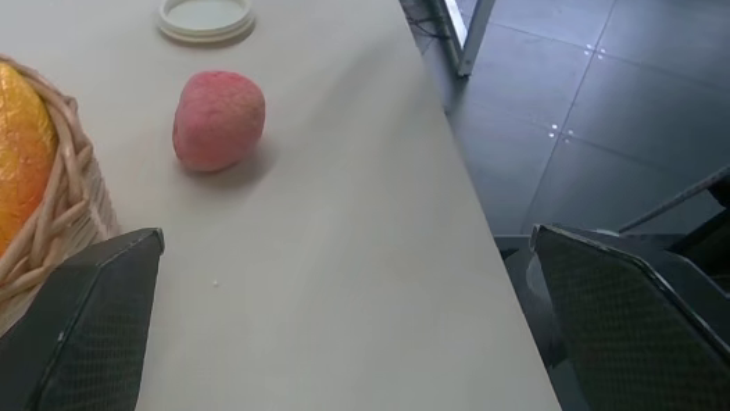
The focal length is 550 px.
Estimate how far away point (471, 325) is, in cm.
26.9
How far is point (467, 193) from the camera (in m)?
0.327
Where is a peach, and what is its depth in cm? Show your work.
Position in the image: (219, 115)
Edge pixels: (218, 71), (218, 170)
Apparent size = 170 - 71 = 99 px
Actual size ≈ 5.8 cm
Distance = focal length * actual size / apparent size = 550 * 5.8 / 99 = 32.2 cm
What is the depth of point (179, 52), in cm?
43.5
